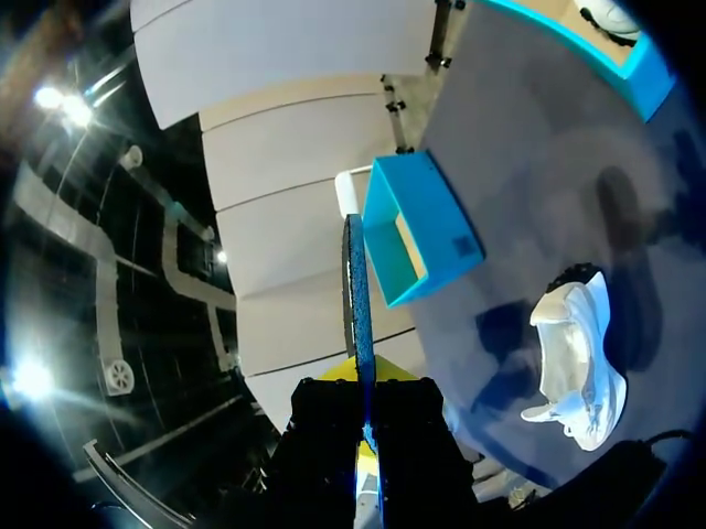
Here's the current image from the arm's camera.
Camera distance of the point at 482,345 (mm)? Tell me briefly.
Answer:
Seen from the camera, the point at 482,345 lies at a depth of 512 millimetres.
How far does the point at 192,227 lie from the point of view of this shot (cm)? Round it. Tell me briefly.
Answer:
The range from the camera to the point at 192,227 is 408 centimetres.
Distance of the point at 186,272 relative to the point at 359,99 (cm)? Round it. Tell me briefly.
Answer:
The estimated distance from the point at 186,272 to the point at 359,99 is 471 centimetres.
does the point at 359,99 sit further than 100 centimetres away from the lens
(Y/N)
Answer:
Y
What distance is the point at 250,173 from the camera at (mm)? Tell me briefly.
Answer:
The point at 250,173 sits 1719 millimetres from the camera.
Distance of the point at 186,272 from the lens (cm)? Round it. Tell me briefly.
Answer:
The z-distance from the camera to the point at 186,272 is 392 centimetres.
